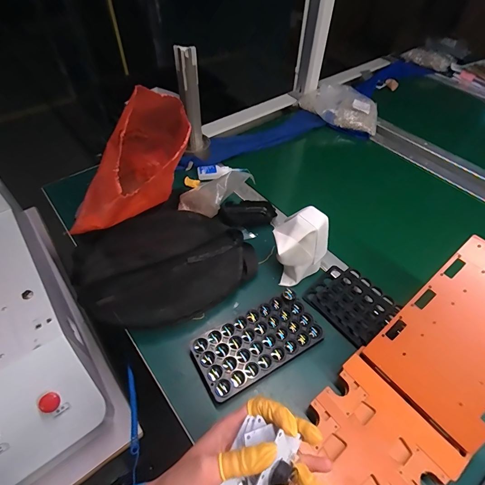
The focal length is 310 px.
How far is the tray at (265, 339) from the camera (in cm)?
48.9
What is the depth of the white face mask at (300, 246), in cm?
55.3
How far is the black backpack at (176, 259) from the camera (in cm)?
57.7
